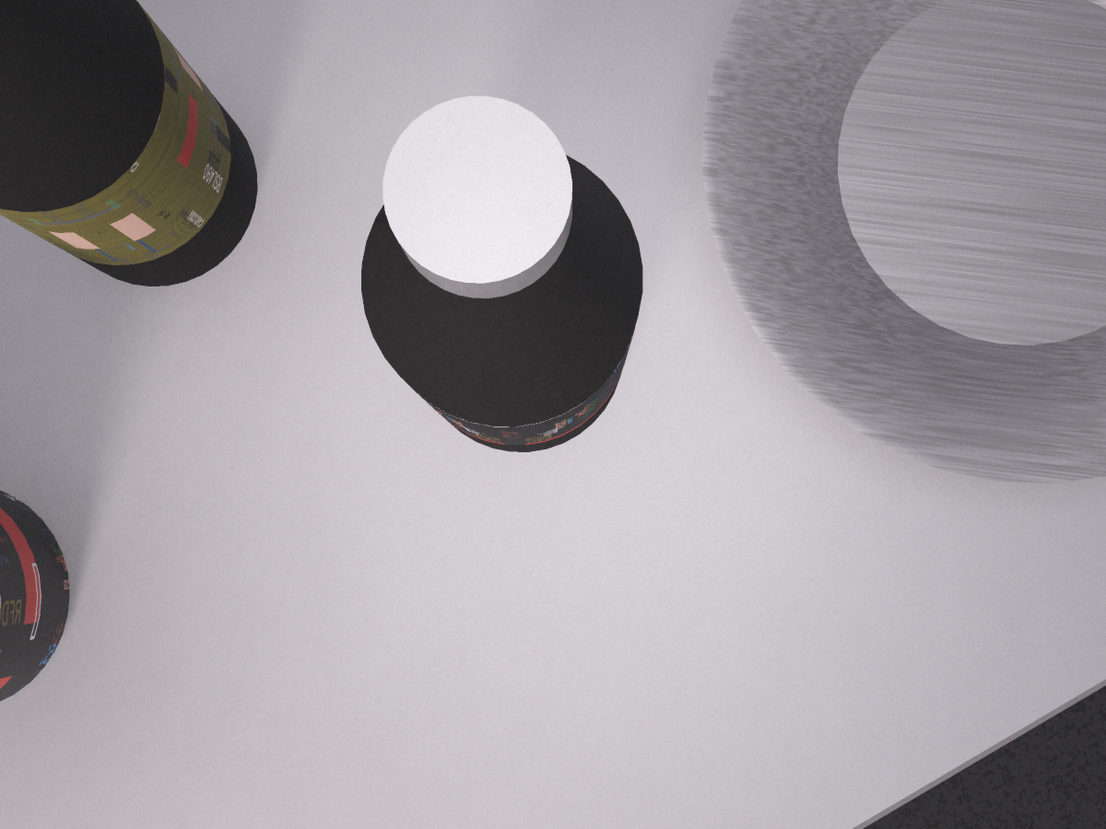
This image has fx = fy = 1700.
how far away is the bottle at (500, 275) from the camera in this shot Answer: around 26.8 cm
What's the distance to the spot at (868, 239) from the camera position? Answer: around 49.6 cm
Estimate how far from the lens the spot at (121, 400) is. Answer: around 50.0 cm
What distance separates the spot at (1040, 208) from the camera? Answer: around 49.7 cm
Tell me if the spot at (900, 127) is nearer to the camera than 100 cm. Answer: yep
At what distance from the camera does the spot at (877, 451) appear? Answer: around 49.6 cm
